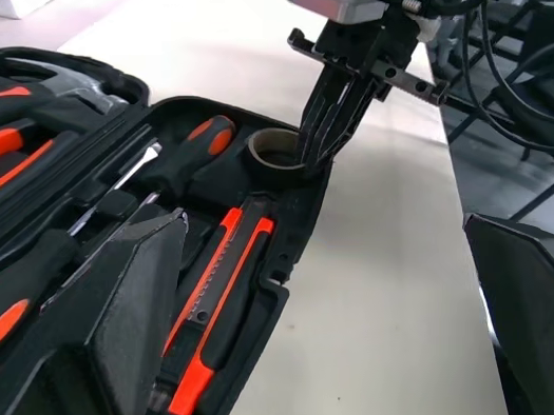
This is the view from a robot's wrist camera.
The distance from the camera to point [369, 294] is 0.238 meters.
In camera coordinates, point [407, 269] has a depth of 0.254 meters.
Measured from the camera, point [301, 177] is 0.267 meters away.
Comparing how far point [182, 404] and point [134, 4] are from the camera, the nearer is point [182, 404].
